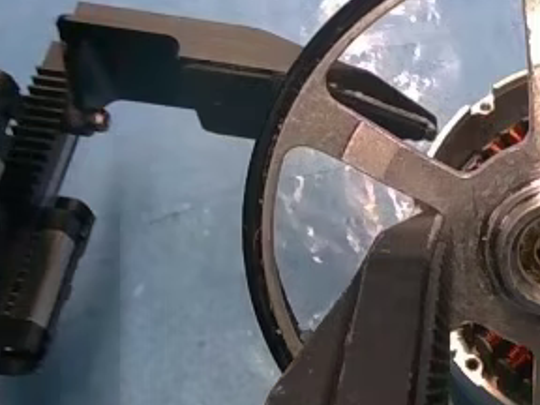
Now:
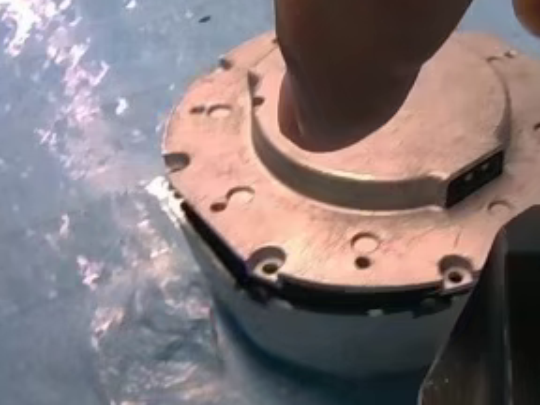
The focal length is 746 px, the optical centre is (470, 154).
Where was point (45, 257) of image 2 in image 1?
[280, 220]
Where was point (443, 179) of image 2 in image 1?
moved
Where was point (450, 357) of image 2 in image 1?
on the gripper
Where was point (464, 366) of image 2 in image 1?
on the gripper
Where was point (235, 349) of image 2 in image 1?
hidden
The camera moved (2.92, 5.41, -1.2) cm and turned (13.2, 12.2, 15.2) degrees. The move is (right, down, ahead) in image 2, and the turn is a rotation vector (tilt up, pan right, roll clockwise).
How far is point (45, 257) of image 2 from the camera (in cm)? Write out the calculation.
Match in image 1: (280, 220)
Lens distortion: small
Without the rotation = (280, 220) rotated by (-13.2, -12.2, -15.2) degrees = (135, 491)
Shift in y = 491 - 257 = 234 px
Pixels from centre = 491 - 154 = 337 px
Depth = (focal length · move down - pixels from centre · move ahead) / shift = (746 · 5.41 - 337 · (-1.2)) / 234 = (4035.86 - (-404.4)) / 234 = 4440.26 / 234 = 19.0 cm
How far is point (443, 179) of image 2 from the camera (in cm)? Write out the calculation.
Match in image 1: it moved, so can't triangulate
Depth ≈ 14.7 cm
